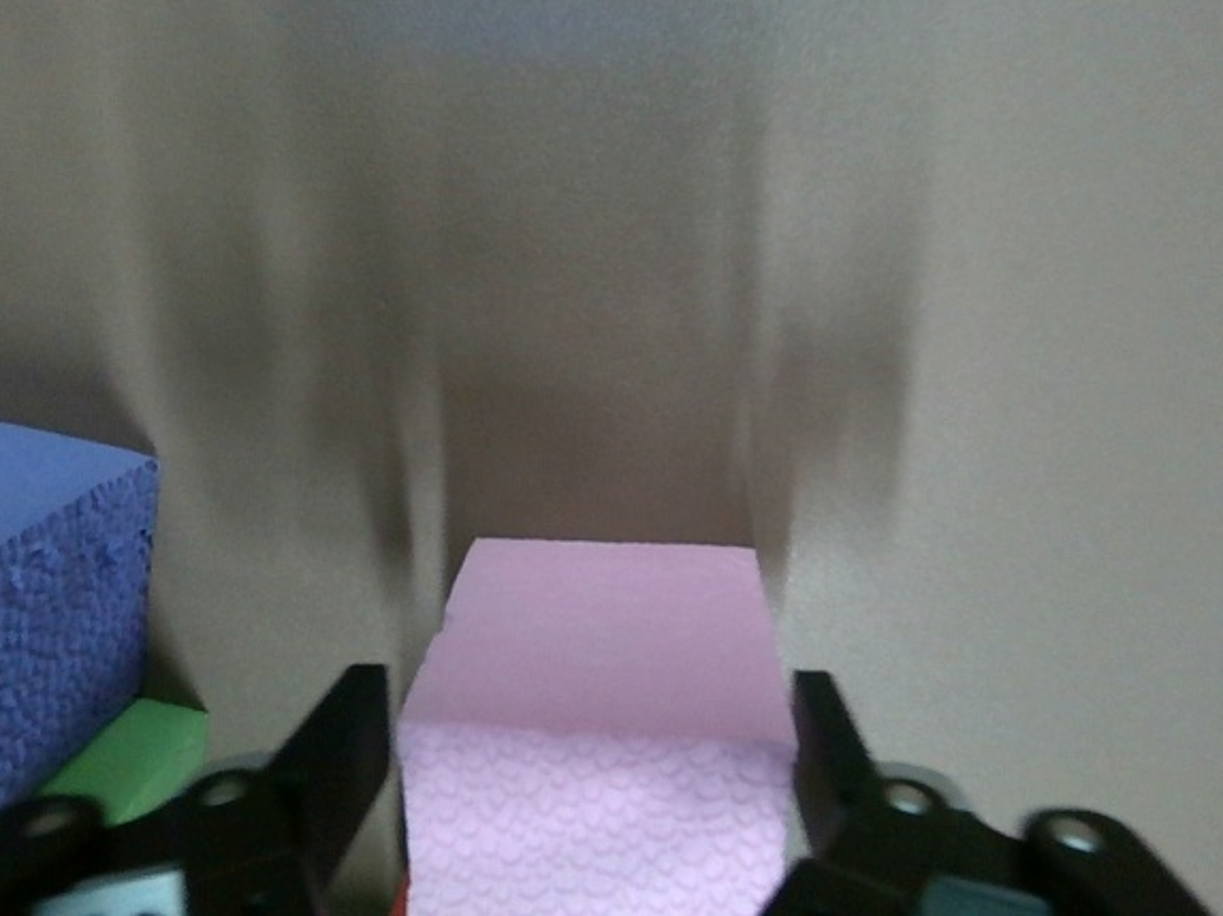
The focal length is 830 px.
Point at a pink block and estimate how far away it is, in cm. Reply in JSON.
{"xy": [596, 724], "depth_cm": 11.8}
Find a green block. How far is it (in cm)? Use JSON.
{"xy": [146, 756], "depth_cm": 17.3}
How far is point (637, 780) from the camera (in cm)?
11.8
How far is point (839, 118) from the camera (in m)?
0.152
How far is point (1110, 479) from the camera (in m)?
0.171
